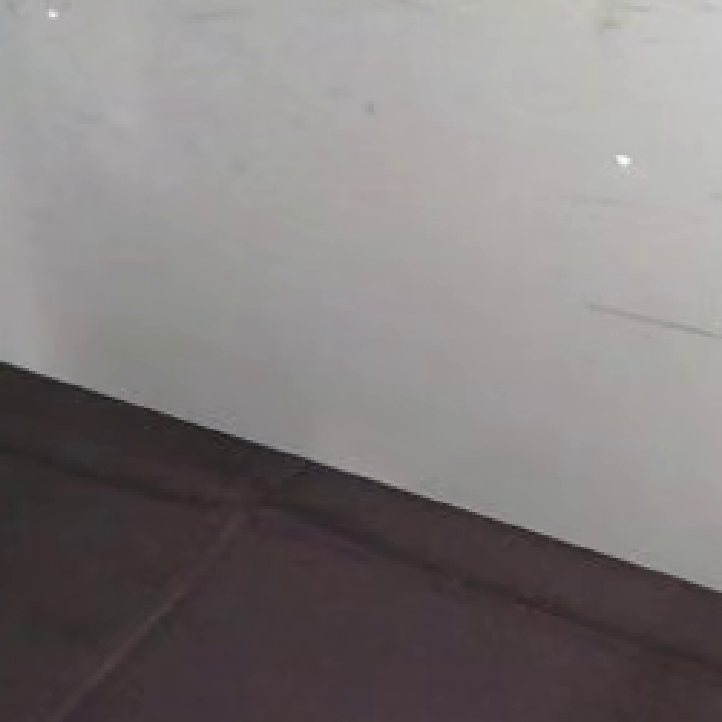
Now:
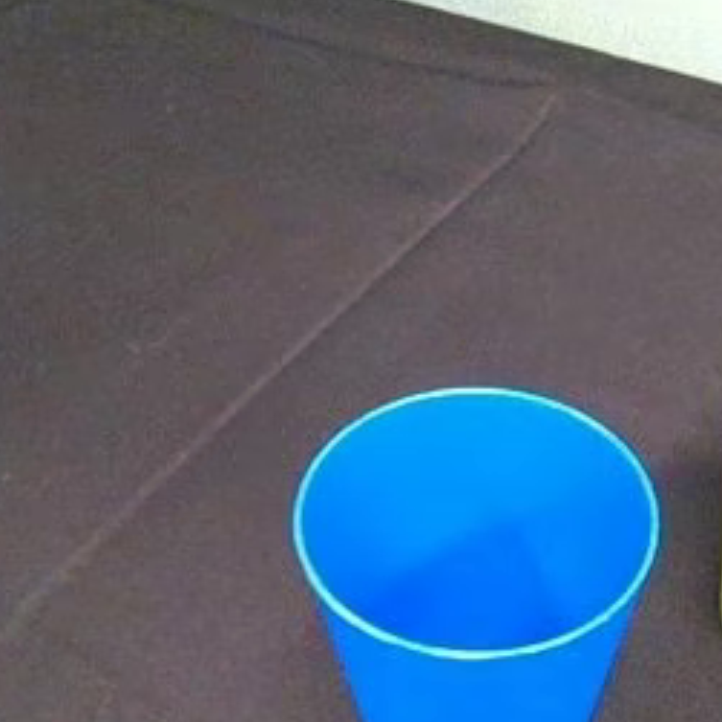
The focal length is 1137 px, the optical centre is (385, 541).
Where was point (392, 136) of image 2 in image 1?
[67, 567]
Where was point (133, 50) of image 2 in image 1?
out of view
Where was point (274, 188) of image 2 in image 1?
out of view
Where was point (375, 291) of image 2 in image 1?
out of view
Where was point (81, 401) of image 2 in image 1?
out of view
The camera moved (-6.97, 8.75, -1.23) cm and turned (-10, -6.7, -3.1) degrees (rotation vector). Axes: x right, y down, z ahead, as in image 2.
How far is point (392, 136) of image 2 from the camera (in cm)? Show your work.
Same point in image 1: (67, 567)
Lens distortion: small
With the camera's turn undone = (67, 567) rotated by (10, 6.7, 3.1) degrees = (208, 355)
Disparity in y = 355 - 136 = 219 px
Pixels from centre = 355 - 541 = -186 px
Depth = (focal length × move down - pixels from centre × move ahead) / disparity = (1137 × 8.75 - (-186) × (-1.23)) / 219 = (9948.75 - 228.78) / 219 = 9719.97 / 219 = 44.4 cm
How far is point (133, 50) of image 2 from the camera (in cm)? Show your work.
Same point in image 1: out of view, so can't triangulate
Depth by eye ≈ 49.8 cm
